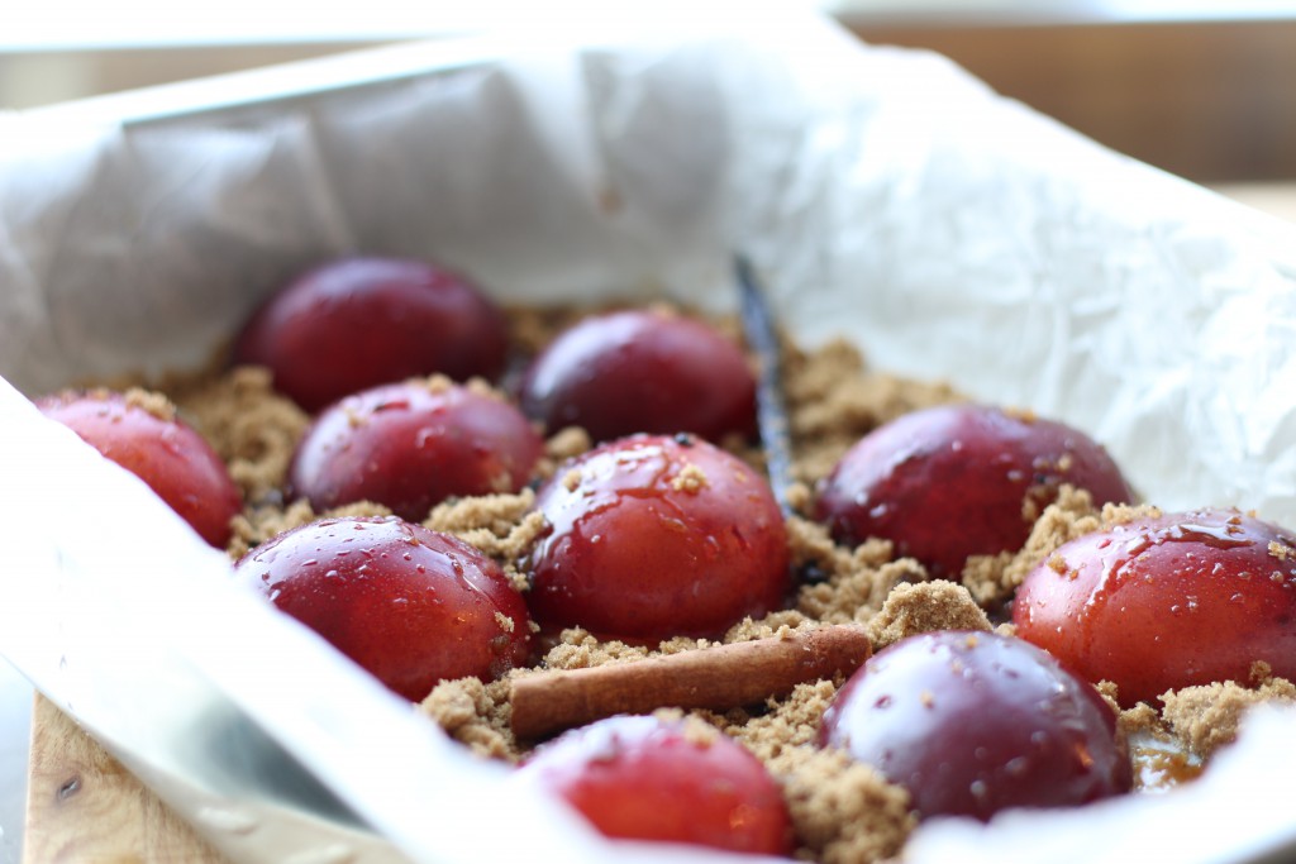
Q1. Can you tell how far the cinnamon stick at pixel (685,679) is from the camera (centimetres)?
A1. Roughly 38.2 cm.

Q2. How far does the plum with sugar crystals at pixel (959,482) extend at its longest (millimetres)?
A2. Roughly 58 mm.

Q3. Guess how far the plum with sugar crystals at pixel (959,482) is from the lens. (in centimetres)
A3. Roughly 43.1 cm.

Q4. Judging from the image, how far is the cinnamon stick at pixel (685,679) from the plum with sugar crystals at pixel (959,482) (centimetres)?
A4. Roughly 8.0 cm.

